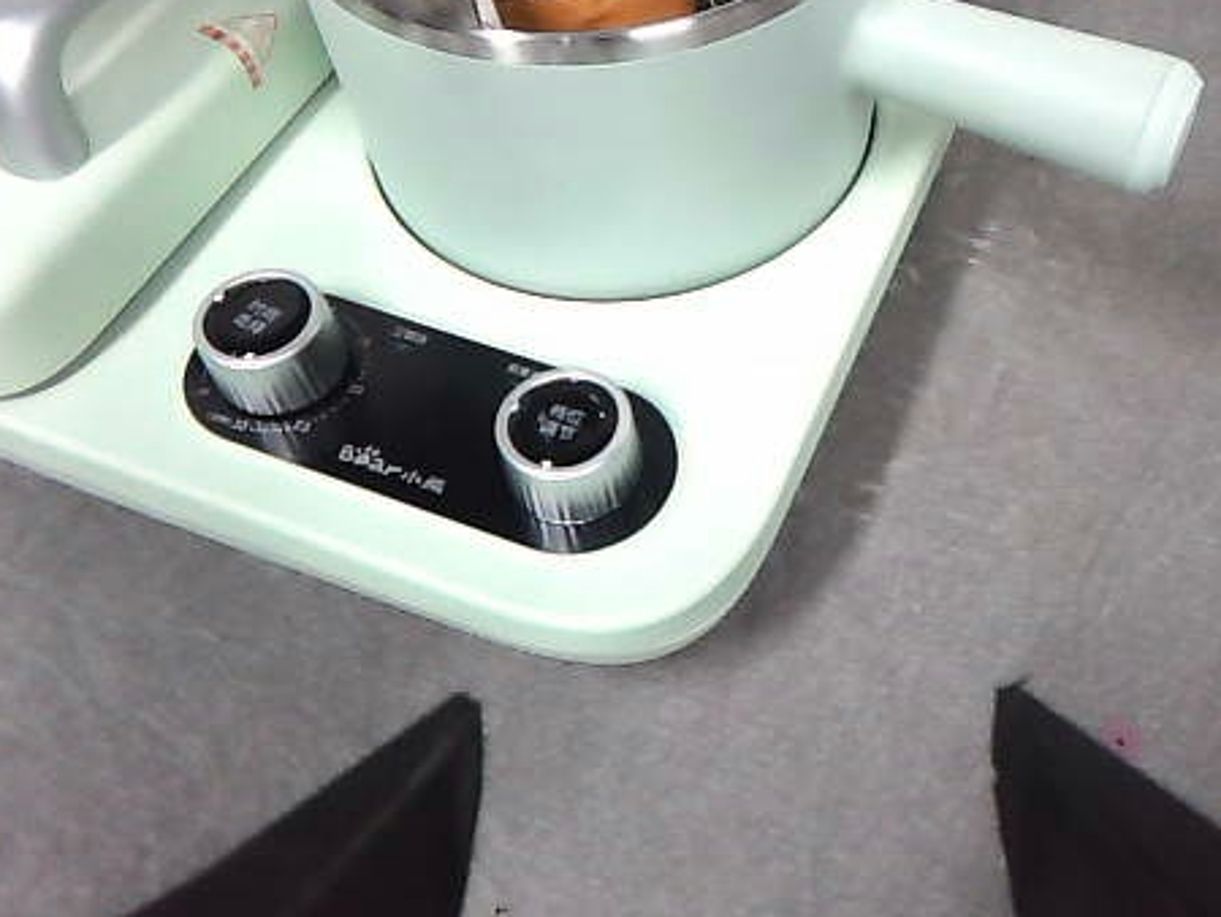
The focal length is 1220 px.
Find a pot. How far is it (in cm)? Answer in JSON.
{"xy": [657, 158], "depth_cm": 29.7}
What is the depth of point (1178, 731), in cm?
32.1
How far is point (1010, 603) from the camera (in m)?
0.34
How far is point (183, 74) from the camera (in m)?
0.34
